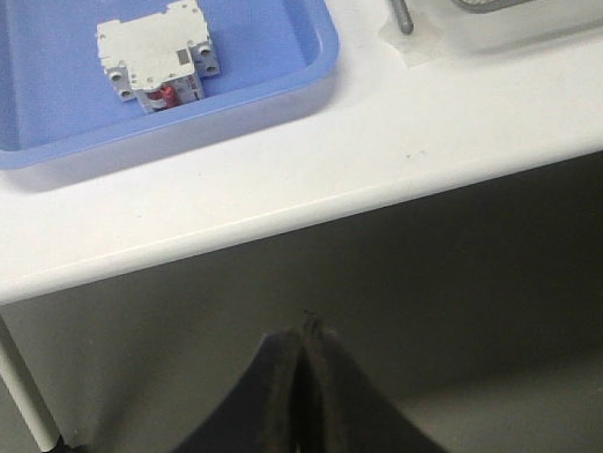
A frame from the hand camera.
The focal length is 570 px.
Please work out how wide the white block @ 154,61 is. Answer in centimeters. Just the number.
7.4
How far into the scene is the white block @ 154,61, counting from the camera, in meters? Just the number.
0.381
